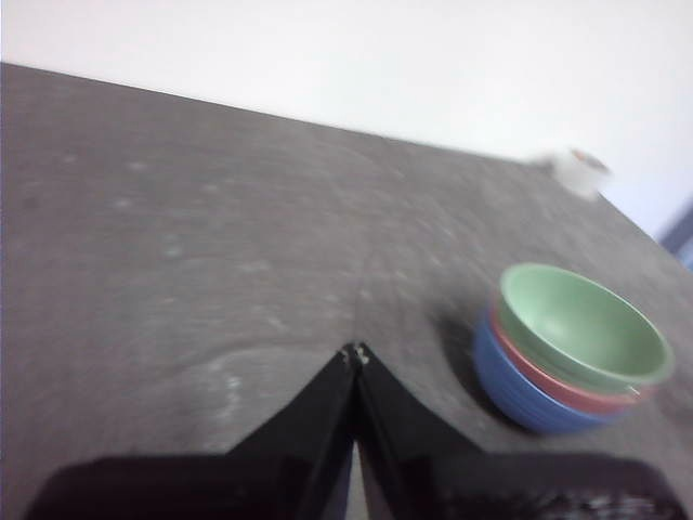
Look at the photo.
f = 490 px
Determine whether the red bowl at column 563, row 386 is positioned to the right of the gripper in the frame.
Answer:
yes
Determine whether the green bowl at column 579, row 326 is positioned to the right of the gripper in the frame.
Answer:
yes
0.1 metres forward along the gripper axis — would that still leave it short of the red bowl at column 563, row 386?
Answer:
yes
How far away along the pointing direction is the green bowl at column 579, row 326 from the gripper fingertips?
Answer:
approx. 0.335 metres
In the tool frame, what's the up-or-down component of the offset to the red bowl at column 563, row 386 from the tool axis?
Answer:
0.157 metres down
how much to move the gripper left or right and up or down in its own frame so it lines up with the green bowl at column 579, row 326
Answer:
0.230 metres right; 0.168 metres down
